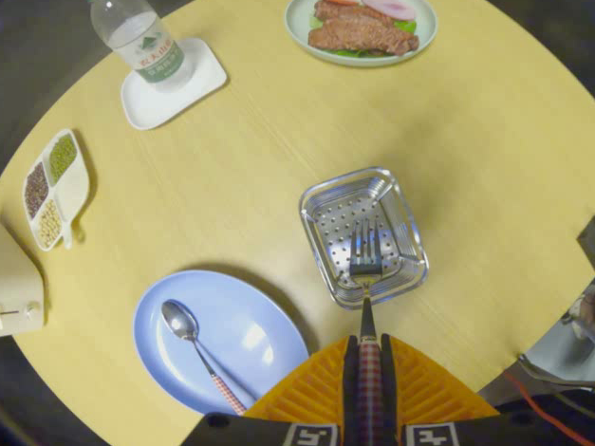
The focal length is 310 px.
### Guess how far the point at (388, 87) is from the lens.
approx. 331mm

### Tell me the distance from the viewpoint to the spoon. It may not be in the frame, in which case answer 'can't see it'.
approx. 312mm

### How far from the camera would you say the blue plate is? It may not be in the frame, in which case answer 'can't see it'.
approx. 310mm

